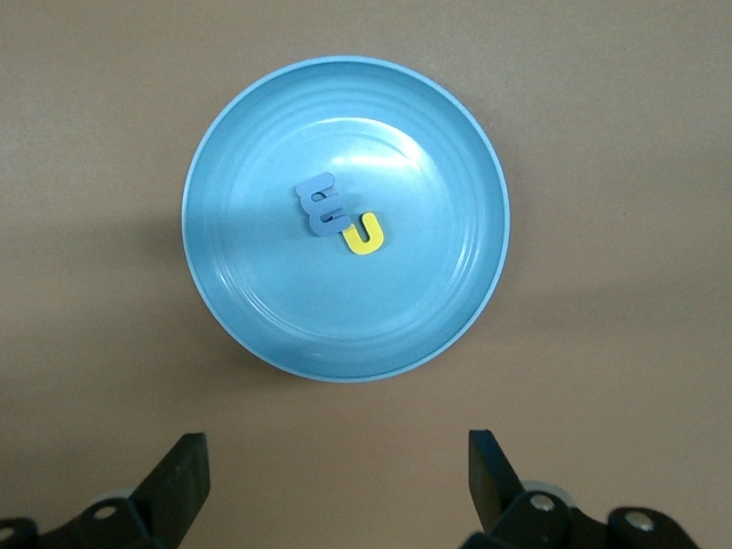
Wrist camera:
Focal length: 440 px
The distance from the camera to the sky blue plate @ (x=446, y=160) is 0.274 metres.
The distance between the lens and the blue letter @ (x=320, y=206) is 0.269 metres.
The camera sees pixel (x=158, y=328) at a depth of 0.302 metres.
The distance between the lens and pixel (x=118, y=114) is 0.268 metres.
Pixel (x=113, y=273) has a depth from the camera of 0.292 metres.
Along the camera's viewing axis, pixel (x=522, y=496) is 0.108 metres out.
